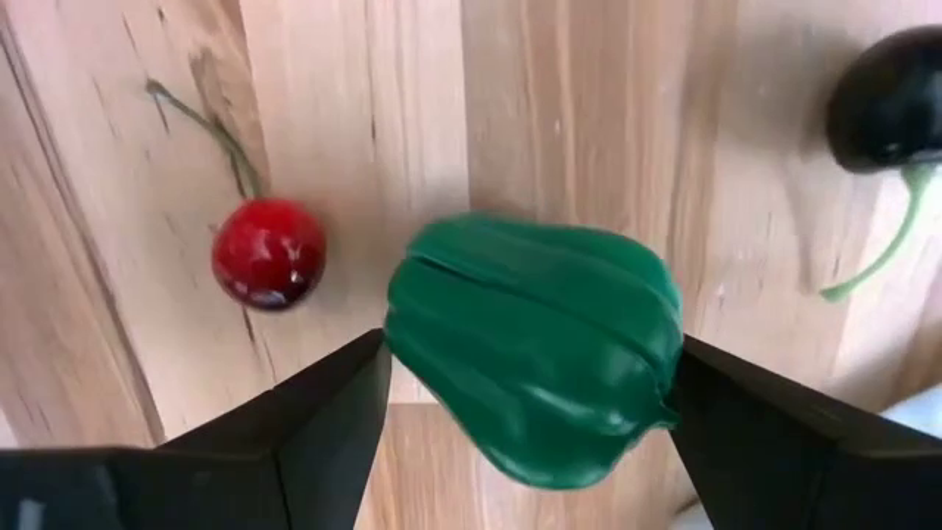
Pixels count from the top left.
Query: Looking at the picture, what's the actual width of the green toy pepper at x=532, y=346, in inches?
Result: 2 in, roughly.
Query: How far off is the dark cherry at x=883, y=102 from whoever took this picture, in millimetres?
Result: It's about 82 mm away.
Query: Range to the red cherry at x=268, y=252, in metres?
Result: 0.09 m.
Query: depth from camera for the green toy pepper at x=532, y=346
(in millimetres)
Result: It's 80 mm away.
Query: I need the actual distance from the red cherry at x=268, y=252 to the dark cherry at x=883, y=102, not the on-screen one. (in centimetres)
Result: They're about 11 cm apart.
